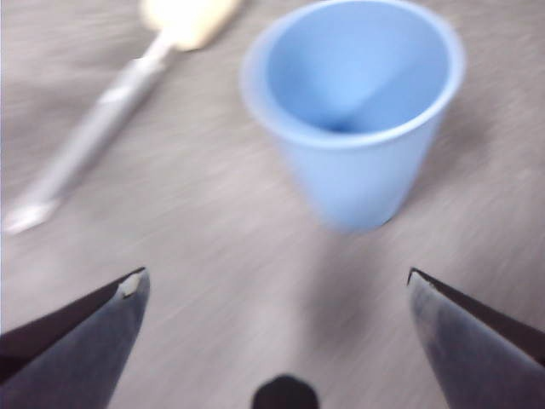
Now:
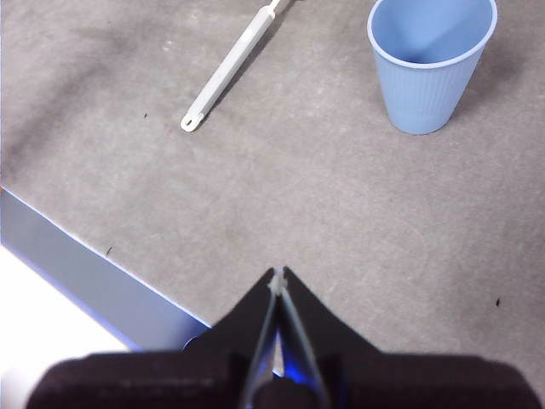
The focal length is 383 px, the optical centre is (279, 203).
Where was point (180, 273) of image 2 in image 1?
out of view
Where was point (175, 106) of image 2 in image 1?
[6, 194]
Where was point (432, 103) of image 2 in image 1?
[373, 195]
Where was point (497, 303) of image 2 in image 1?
out of view
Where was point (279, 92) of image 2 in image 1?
[160, 171]
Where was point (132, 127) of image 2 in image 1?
out of view
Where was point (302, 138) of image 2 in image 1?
[190, 240]
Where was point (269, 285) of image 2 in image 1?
on the gripper
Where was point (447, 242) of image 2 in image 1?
out of view
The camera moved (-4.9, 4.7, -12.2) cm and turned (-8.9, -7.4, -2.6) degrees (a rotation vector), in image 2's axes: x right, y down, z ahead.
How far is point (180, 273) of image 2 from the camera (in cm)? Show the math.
Match in image 1: out of view, so can't triangulate
Estimated depth ≈ 35.7 cm
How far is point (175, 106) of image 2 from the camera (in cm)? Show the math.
Match in image 1: (6, 194)
Lens distortion: small
Corrected for the turn = (6, 194) rotated by (8.9, 7.4, 2.6) degrees = (73, 126)
Disparity in x = 73 - 175 = -102 px
Pixels from centre = 73 - 279 = -206 px
Depth = (focal length * move right - pixels from centre * move ahead) / disparity = (383 * (-4.9) - (-206) * (-12.2)) / (-102) = (-1876.7 - 2513.2) / (-102) = -4389.9 / (-102) = 43.0 cm
